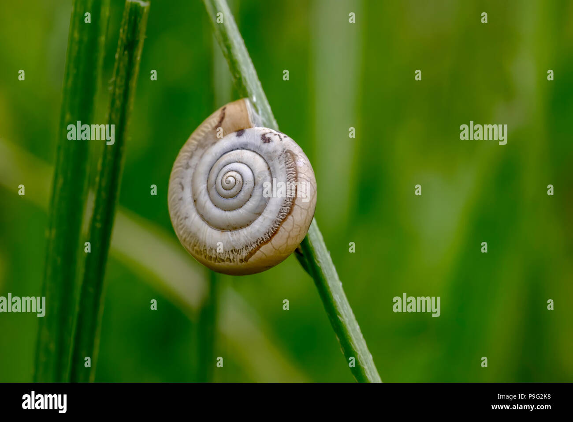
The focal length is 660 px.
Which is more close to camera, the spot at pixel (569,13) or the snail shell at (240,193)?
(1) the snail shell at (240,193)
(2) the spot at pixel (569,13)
(1) the snail shell at (240,193)

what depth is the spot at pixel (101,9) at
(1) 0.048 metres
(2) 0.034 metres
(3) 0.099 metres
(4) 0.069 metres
(1) 0.048 metres

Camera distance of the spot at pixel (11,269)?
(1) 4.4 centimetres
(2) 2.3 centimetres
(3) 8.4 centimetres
(3) 8.4 centimetres

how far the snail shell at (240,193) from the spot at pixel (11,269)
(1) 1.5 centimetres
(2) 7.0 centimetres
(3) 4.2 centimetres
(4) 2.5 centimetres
(3) 4.2 centimetres

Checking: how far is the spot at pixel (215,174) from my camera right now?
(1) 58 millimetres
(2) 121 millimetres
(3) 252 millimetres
(1) 58 millimetres

